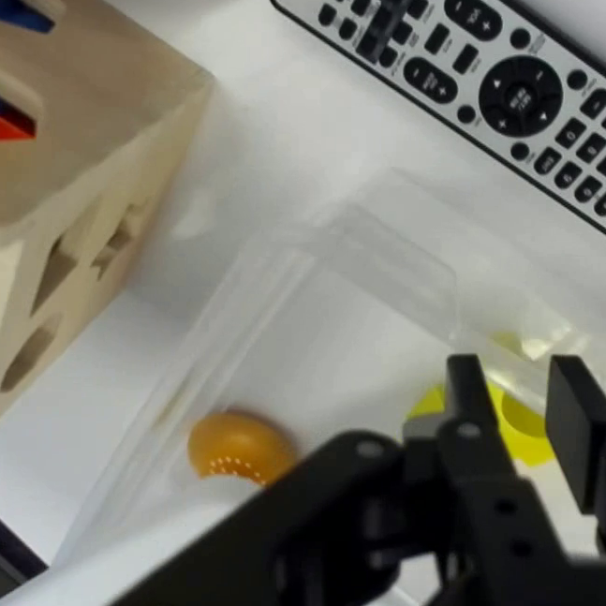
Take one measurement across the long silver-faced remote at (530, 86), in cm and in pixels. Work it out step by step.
Real size ≈ 4.6 cm
Opposite edges: (486, 151), (560, 43)
Size in pixels = √((560 - 486)² + (151 - 43)²) = 131 px
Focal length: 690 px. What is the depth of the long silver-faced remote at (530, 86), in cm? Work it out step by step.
Depth = focal length · real size / size in pixels = 690 · 4.6 / 131 = 24.2 cm
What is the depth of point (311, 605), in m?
0.10
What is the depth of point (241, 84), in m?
0.29
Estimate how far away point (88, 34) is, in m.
0.26
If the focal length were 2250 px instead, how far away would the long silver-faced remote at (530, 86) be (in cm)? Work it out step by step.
Depth = focal length · real size / size in pixels = 2250 · 4.6 / 131 = 79.0 cm
